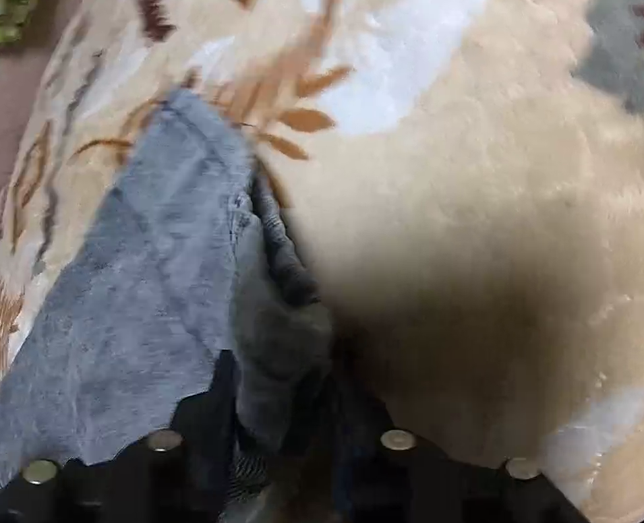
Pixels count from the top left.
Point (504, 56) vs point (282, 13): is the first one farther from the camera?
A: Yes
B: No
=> B
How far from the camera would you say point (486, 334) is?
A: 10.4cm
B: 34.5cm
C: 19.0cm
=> A
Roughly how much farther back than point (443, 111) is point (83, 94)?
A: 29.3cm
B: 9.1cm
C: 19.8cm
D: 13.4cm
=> C
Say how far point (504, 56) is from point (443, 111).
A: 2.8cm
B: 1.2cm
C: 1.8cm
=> A
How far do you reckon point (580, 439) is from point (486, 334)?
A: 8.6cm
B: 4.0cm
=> B
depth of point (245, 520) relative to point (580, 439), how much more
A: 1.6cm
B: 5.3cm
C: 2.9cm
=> B
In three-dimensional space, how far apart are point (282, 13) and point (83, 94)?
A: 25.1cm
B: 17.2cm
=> A
